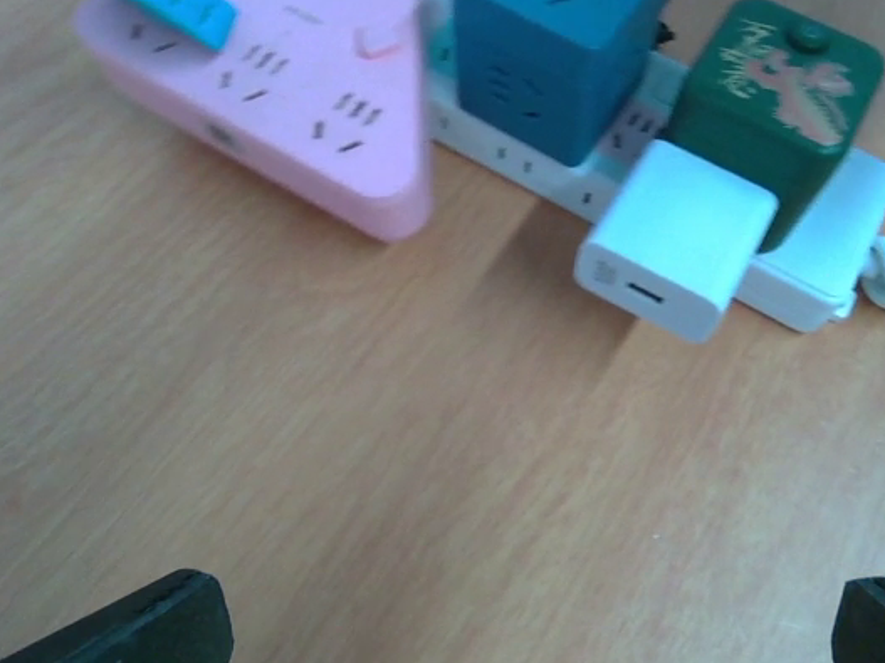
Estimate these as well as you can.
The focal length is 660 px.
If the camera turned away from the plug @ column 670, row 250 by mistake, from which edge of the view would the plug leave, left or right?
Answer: right
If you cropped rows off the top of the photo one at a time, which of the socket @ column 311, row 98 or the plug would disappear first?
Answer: the socket
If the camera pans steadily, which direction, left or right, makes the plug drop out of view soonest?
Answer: left
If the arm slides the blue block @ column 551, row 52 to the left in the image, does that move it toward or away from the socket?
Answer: toward
